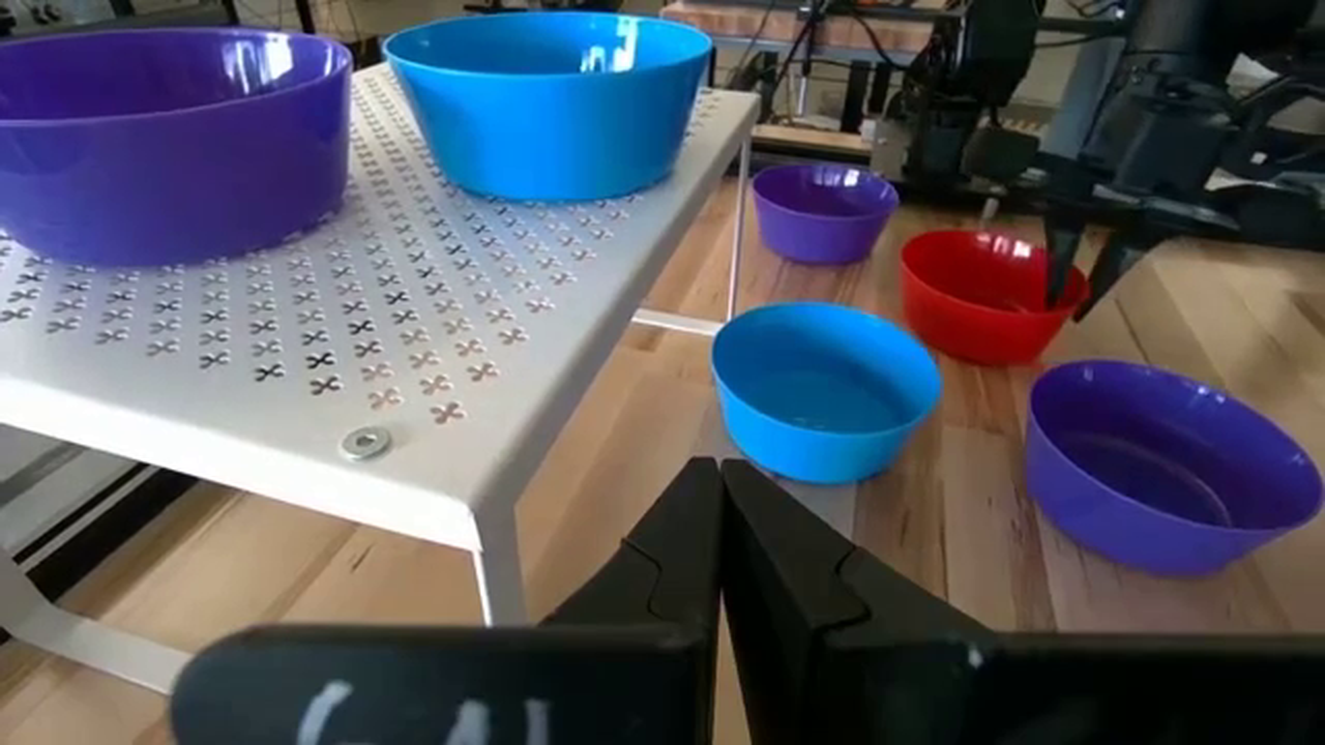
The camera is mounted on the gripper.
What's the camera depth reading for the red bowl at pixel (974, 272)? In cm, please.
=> Close to 49.9 centimetres.
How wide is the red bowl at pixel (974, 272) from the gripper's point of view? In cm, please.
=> Approximately 11.0 centimetres.
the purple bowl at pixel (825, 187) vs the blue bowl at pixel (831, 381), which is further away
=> The purple bowl lies farther out.
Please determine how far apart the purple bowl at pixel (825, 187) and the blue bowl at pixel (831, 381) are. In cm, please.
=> I'd say 25.7 centimetres.
